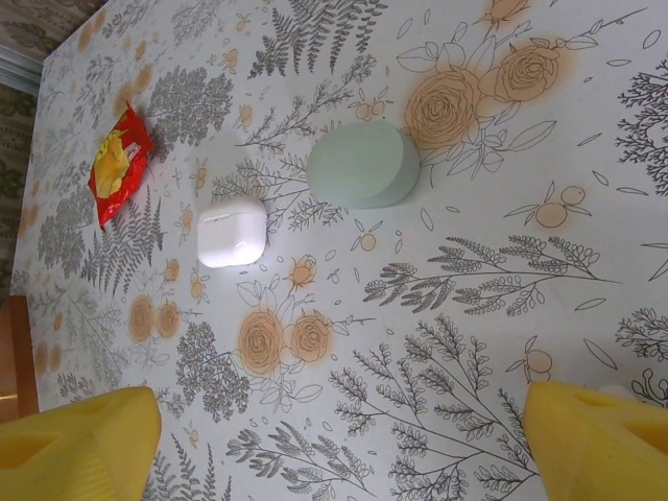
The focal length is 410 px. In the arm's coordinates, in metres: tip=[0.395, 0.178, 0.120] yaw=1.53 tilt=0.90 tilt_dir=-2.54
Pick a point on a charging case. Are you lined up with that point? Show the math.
Charging case: pixel (232, 233)
Spot straight below the gripper: (487, 376)
Offset right in the picture ≈ -0.142 m
Offset up in the picture ≈ 0.085 m
Picture right, in the arm's axes = (cos(yaw), sin(yaw)) = (cos(1.53), sin(1.53)) = (0.041, 0.999)
Picture up, in the arm's axes = (-sin(yaw), cos(yaw)) = (-0.999, 0.041)
Move = offset right · picture right + offset up · picture up = -0.142 · (0.041, 0.999) + 0.085 · (-0.999, 0.041) = (-0.091, -0.138) m
New position = tip + move = (0.395, 0.178) + (-0.091, -0.138) = (0.304, 0.040) m
Length of the move = √((-0.091)² + (-0.138)²) = 0.165 m
Lined up (within 0.02 m)? 0.165 ≥ 0.02, so no
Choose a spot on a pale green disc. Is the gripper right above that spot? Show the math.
Pale green disc: pixel (364, 166)
Spot straight below the gripper: (487, 376)
Offset right in the picture ≈ -0.040 m
Offset up in the picture ≈ 0.099 m
Picture right, in the arm's axes = (cos(yaw), sin(yaw)) = (cos(1.53), sin(1.53)) = (0.041, 0.999)
Picture up, in the arm's axes = (-sin(yaw), cos(yaw)) = (-0.999, 0.041)
Move = offset right · picture right + offset up · picture up = -0.040 · (0.041, 0.999) + 0.099 · (-0.999, 0.041) = (-0.101, -0.036) m
New position = tip + move = (0.395, 0.178) + (-0.101, -0.036) = (0.294, 0.142) m
Length of the move = √((-0.101)² + (-0.036)²) = 0.107 m
Lined up (within 0.02 m)? 0.107 ≥ 0.02, so no
